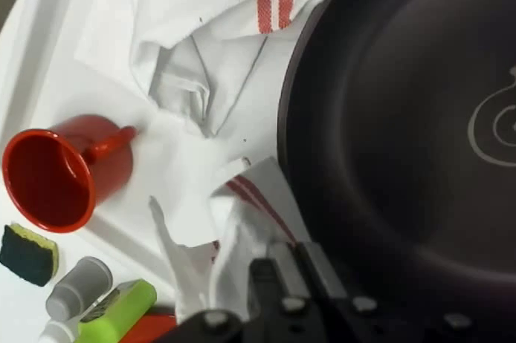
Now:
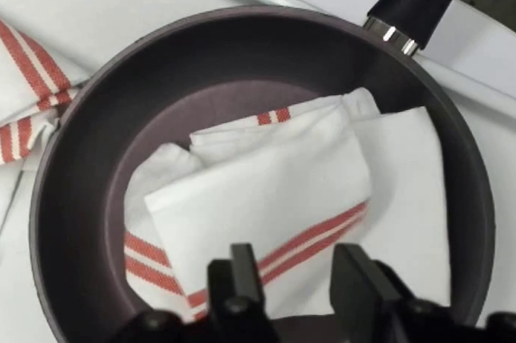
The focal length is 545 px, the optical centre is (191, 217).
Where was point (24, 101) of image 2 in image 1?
out of view
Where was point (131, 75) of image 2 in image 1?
out of view
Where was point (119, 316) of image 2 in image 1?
[350, 197]
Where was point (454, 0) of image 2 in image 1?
out of view
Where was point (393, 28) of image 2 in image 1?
out of view
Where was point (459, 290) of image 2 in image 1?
out of view
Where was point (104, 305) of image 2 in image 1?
[337, 184]
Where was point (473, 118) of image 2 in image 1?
out of view
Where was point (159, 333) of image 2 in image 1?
on the gripper
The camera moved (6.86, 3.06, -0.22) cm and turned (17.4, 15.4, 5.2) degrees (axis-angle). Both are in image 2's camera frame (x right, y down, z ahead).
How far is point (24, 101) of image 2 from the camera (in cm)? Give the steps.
In image 1: out of view, so can't triangulate
Estimated depth ≈ 36.3 cm
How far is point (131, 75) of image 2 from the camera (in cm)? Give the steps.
In image 1: out of view, so can't triangulate
Estimated depth ≈ 36.4 cm
